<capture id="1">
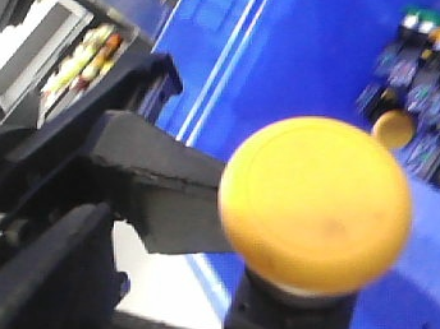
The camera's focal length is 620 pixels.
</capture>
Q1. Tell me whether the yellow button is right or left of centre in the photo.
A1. right

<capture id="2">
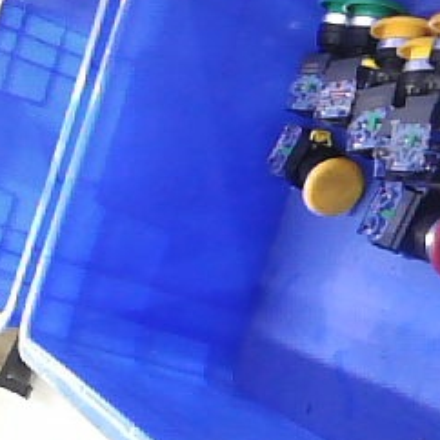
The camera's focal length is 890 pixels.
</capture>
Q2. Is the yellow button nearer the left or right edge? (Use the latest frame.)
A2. right

